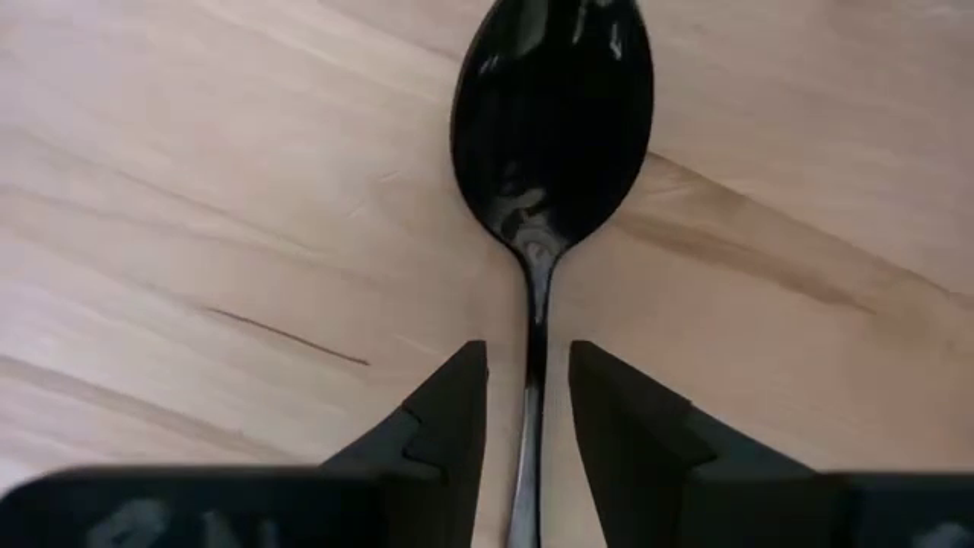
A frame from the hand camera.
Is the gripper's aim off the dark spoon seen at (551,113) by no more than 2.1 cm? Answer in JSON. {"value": false}
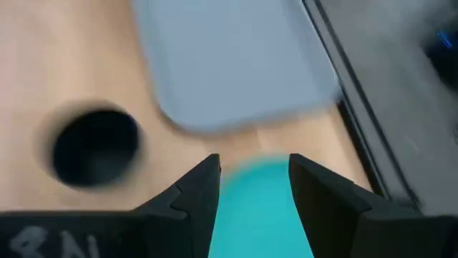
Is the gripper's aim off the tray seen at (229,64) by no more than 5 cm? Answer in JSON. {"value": true}
